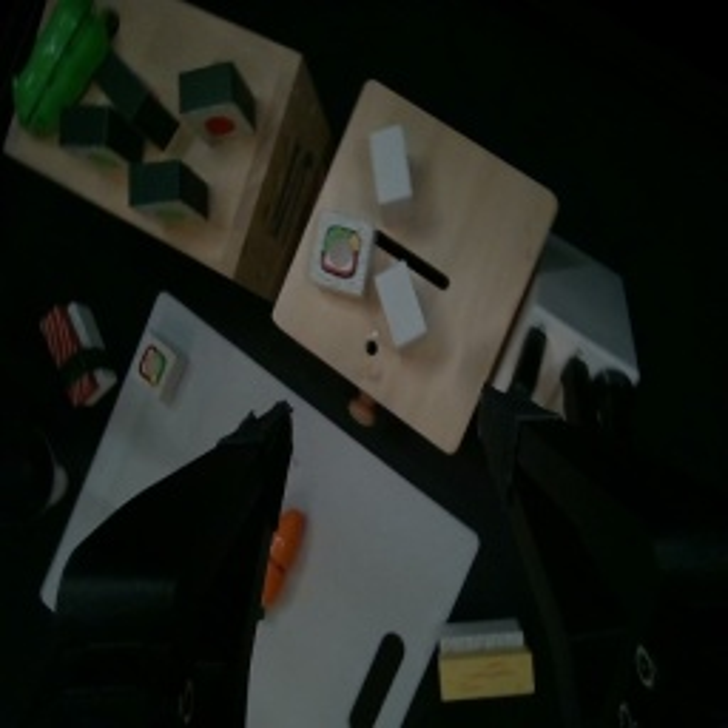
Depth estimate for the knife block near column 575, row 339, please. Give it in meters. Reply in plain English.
The distance from the camera to the knife block near column 575, row 339 is 0.251 m.

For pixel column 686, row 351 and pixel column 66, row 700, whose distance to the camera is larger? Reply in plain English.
Ranking pixel column 686, row 351 and pixel column 66, row 700 by depth, the farther comes out as pixel column 686, row 351.

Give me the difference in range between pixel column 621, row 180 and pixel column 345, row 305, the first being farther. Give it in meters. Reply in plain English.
Behind pixel column 345, row 305, at a greater camera distance, sits pixel column 621, row 180, by 0.082 m.

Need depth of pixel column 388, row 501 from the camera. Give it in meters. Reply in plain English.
The camera is separated from pixel column 388, row 501 by 0.379 m.

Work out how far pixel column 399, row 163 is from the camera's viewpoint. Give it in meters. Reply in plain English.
The distance between the lens and pixel column 399, row 163 is 0.253 m.

